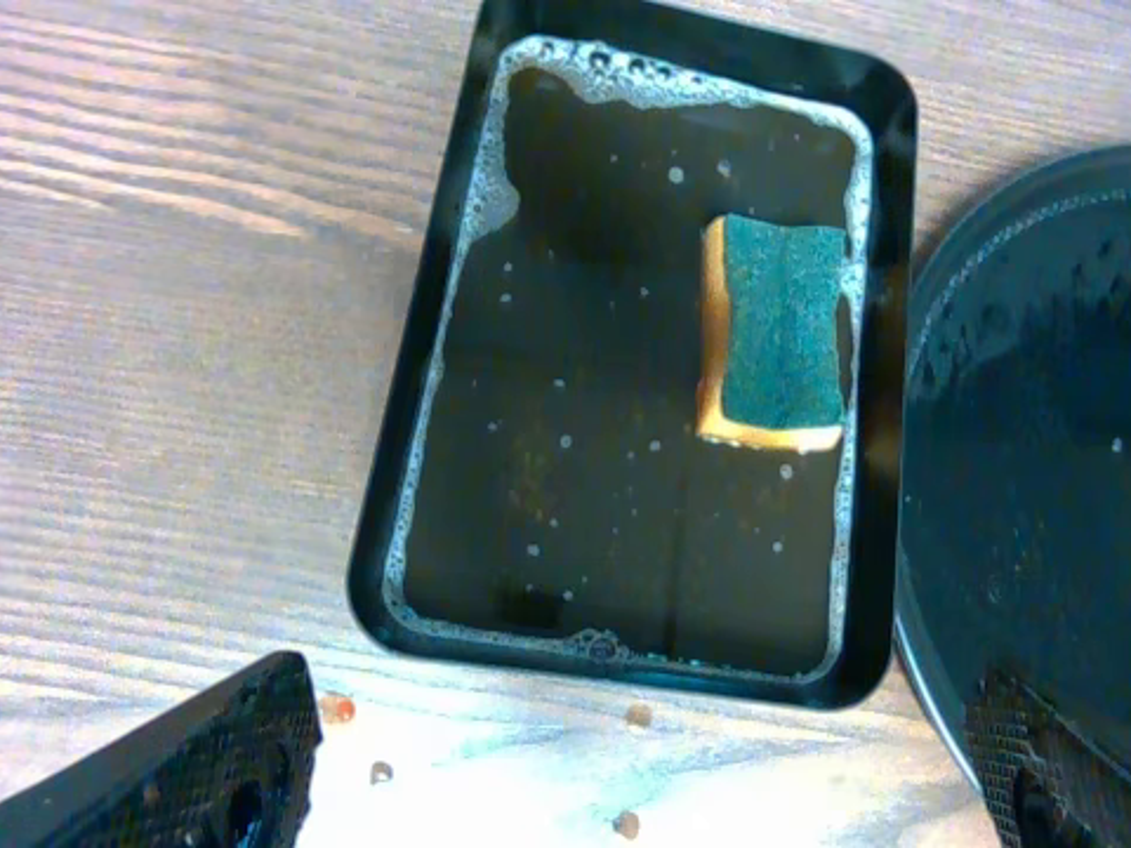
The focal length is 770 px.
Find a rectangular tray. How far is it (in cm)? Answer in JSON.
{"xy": [776, 62], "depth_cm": 33.6}
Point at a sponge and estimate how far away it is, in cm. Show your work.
Location: (771, 380)
Opposite edges: (769, 447), (776, 226)
Size in the image = √((776 - 769)² + (447 - 226)²) = 221 px
Physical size ≈ 9.0 cm
Distance = focal length · physical size / size in the image = 770 · 9.0 / 221 = 31.4 cm
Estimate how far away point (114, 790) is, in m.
0.06
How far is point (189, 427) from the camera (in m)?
0.28
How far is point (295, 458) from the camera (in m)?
0.29
